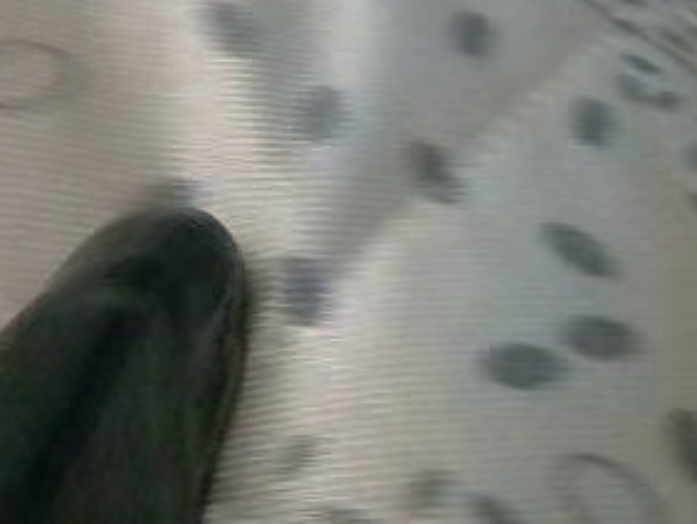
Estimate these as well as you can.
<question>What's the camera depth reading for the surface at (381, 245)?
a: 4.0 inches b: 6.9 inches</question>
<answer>a</answer>
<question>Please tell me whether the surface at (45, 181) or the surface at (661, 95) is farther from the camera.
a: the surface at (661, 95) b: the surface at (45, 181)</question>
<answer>a</answer>
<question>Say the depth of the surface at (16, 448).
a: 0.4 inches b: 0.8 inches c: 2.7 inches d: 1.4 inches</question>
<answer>c</answer>
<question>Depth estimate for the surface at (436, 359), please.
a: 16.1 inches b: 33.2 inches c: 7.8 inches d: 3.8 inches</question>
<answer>d</answer>
